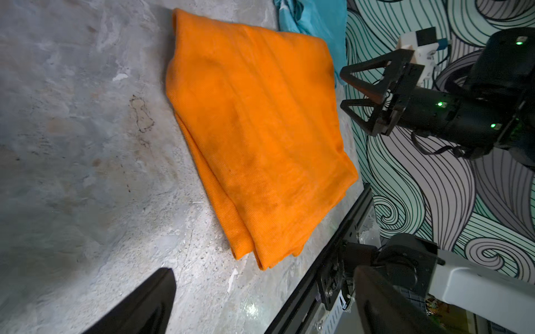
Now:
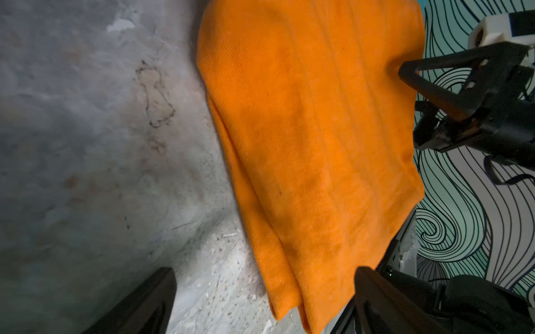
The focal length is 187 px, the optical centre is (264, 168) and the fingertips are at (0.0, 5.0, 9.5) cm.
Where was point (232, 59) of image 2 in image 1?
[187, 89]
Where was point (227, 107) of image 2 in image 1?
[187, 118]
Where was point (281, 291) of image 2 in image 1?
[237, 238]
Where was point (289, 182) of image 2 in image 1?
[235, 163]
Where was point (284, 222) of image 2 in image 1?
[234, 189]
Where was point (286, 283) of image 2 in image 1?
[241, 233]
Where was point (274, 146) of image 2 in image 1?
[222, 140]
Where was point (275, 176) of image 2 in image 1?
[225, 160]
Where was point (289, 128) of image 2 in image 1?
[230, 128]
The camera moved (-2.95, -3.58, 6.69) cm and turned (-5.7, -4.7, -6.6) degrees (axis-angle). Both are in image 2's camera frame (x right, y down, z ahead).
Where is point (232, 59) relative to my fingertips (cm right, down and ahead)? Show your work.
In image 1: (187, 89)
Lens distortion: small
Without the rotation = (187, 89) rotated by (5.7, 4.7, 6.6) degrees = (212, 61)
Parallax in x = 212 - 232 = -20 px
Pixels from centre = 212 - 264 = -52 px
Depth = (focal length * move right - pixels from centre * move ahead) / parallax = (187 * (-2.95) - (-52) * 6.69) / (-20) = (-551.65 - (-347.88)) / (-20) = -203.77 / (-20) = 10.2 cm
Right of the camera ~ -1.8 cm
Down from the camera ~ -5.6 cm
From the fingertips = (right, down, depth) - fingertips = (-1.8, -5.6, 10.2) - (0.0, 5.0, 9.5) = (-1.8, -10.6, 0.7) cm
Between the fingers? no
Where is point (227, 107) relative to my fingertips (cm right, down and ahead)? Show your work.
In image 1: (187, 118)
Lens distortion: small
Without the rotation = (187, 118) rotated by (5.7, 4.7, 6.6) degrees = (209, 91)
Parallax in x = 209 - 227 = -18 px
Pixels from centre = 209 - 264 = -55 px
Depth = (focal length * move right - pixels from centre * move ahead) / parallax = (187 * (-2.95) - (-55) * 6.69) / (-18) = (-551.65 - (-367.95)) / (-18) = -183.7 / (-18) = 10.2 cm
Right of the camera ~ -2.0 cm
Down from the camera ~ -3.1 cm
From the fingertips = (right, down, depth) - fingertips = (-2.0, -3.1, 10.2) - (0.0, 5.0, 9.5) = (-2.0, -8.1, 0.7) cm
Between the fingers? no
